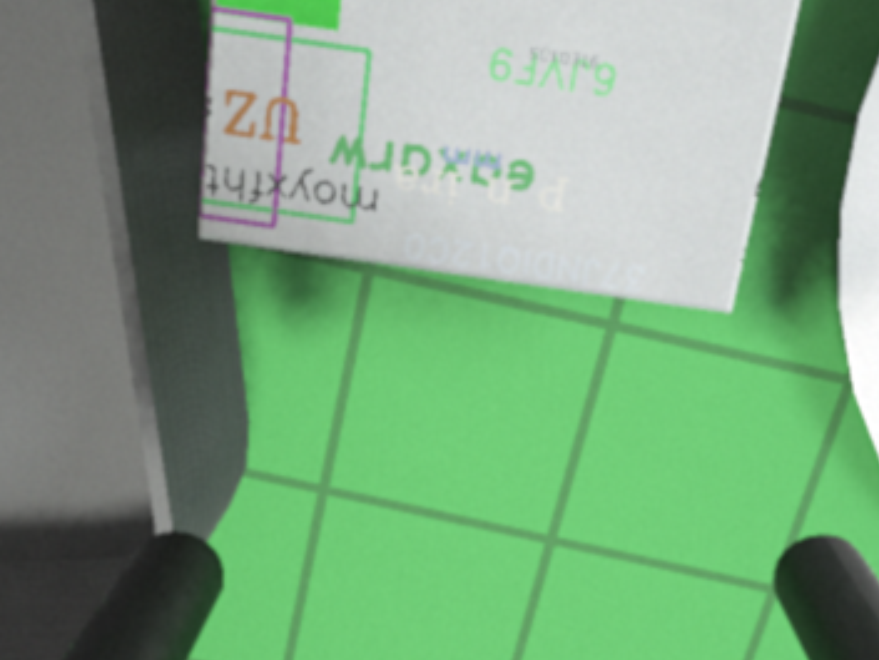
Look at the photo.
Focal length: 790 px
fingertips to the box at x=499, y=18 under 0.05m?
[A] No
[B] Yes
A
